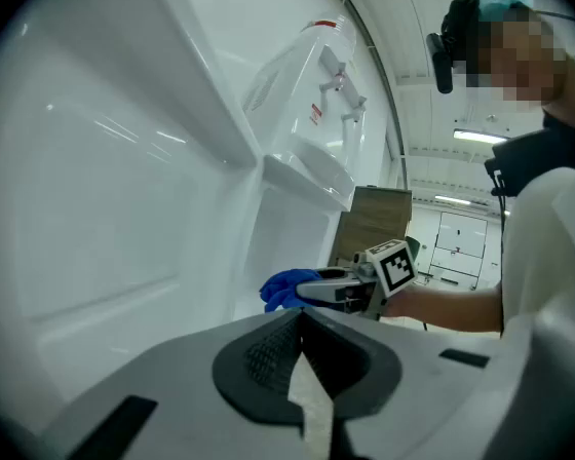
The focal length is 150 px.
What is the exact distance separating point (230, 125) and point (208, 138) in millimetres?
23

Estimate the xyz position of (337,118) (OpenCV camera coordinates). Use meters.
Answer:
(0.131, -0.304, 0.356)

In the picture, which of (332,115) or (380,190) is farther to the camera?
(380,190)

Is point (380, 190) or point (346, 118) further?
point (380, 190)

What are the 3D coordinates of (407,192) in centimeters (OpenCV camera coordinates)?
(78.4, -25.2, 84.6)

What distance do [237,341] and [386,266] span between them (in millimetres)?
214

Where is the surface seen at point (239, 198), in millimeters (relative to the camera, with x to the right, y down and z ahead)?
(-63, -41, 199)

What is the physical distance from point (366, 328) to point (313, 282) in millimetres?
163

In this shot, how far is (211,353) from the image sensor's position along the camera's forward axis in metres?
0.050

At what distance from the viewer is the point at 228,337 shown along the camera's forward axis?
0.209ft

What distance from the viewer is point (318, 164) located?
262 mm

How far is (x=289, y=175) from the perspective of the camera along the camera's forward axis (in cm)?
25.8

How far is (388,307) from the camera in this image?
0.712 ft

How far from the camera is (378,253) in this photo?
0.215 meters

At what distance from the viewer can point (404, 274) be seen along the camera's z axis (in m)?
0.192

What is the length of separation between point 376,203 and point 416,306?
0.917 m

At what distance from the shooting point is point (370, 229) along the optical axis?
3.207ft

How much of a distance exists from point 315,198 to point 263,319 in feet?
0.979

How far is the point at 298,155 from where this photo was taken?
0.782 feet

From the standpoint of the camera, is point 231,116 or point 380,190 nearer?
point 231,116

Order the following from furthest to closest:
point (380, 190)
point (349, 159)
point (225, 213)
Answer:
point (380, 190)
point (349, 159)
point (225, 213)

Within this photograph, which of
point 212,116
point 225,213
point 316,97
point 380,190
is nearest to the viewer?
point 212,116

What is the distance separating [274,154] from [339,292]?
8.87 inches
